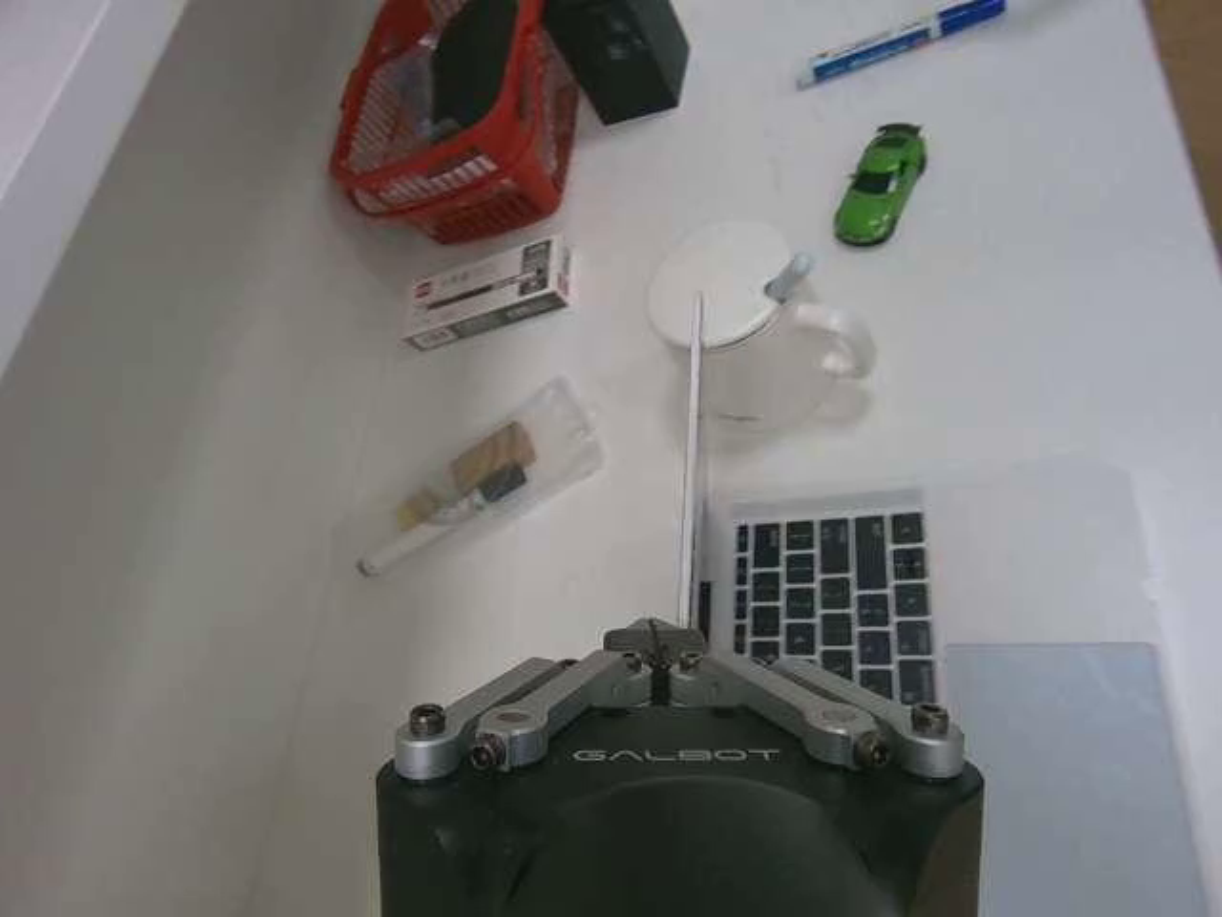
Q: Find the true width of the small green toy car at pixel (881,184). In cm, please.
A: Approximately 3.7 centimetres.
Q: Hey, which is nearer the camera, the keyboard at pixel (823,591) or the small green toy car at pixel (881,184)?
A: The keyboard.
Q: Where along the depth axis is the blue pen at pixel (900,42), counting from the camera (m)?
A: Approximately 0.522 metres.
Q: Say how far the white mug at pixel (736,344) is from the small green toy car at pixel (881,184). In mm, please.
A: Approximately 178 millimetres.
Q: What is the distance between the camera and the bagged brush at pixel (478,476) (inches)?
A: Approximately 20.8 inches.
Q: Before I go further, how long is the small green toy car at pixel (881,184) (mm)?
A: Approximately 86 millimetres.
